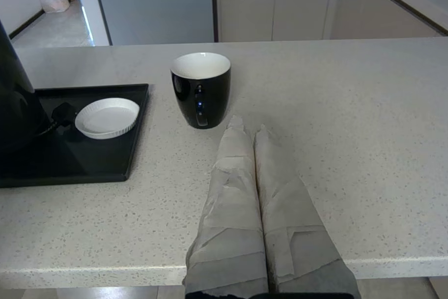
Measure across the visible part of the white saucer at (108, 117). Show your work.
Physical size ≈ 9.9 cm
Edges: (75, 125), (138, 111)
Size in pixels = sqrt((138 - 75)^2 + (125 - 111)^2) = 65 px
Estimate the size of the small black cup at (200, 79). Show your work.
Physical size ≈ 12.2 cm
Edges: (200, 52), (200, 128)
Size in pixels = 128 - 52 = 76 px
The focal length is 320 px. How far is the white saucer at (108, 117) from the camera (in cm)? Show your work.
Distance = focal length * physical size / size in pixels = 320 * 9.9 / 65 = 48.7 cm
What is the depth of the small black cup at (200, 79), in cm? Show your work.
Distance = focal length * physical size / size in pixels = 320 * 12.2 / 76 = 51.4 cm
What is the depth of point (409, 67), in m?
0.656
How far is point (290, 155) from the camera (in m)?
0.450
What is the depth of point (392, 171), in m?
0.425
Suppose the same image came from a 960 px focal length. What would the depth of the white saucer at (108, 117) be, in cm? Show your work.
Distance = focal length * physical size / size in pixels = 960 * 9.9 / 65 = 146.2 cm
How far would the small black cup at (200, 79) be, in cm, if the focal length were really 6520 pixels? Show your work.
Distance = focal length * physical size / size in pixels = 6520 * 12.2 / 76 = 1046.6 cm
